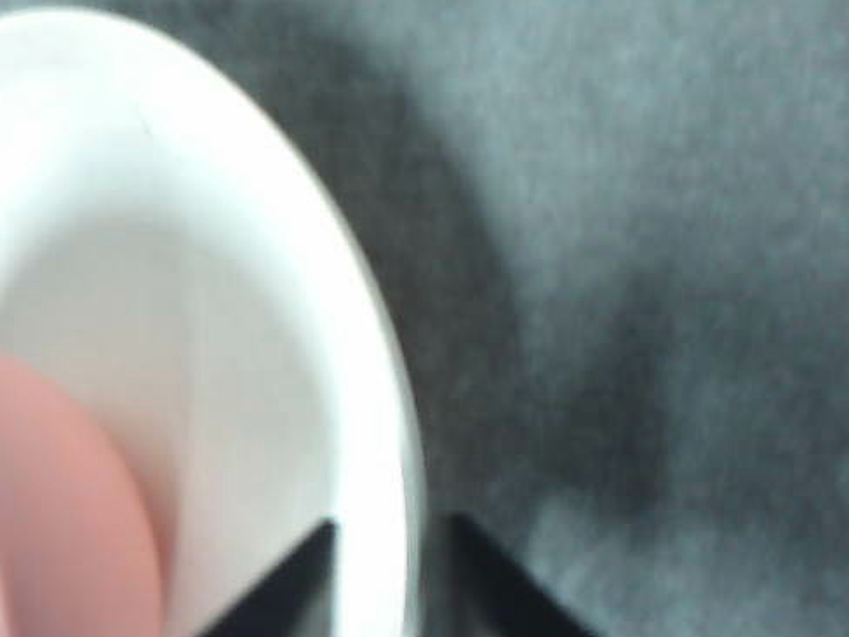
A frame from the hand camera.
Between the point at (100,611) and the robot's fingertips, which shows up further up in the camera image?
the robot's fingertips

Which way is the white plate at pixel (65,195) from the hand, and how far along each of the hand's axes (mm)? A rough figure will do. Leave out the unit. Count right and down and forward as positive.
[-70, -43, +65]

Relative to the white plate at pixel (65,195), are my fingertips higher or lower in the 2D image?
lower

